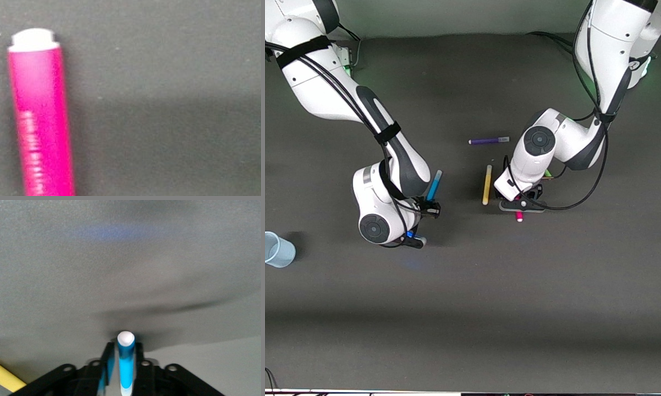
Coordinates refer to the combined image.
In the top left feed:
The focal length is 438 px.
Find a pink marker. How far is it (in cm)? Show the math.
Pixel: (45, 159)
Edges: (25, 192), (75, 187)
Span in the image = √((75 - 25)² + (192 - 187)²) = 50 px
True span ≈ 1.5 cm
Depth = focal length · true span / span in the image = 438 · 1.5 / 50 = 13.1 cm
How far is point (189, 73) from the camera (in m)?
0.15
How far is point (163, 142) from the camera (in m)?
0.15
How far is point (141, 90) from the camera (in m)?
0.15
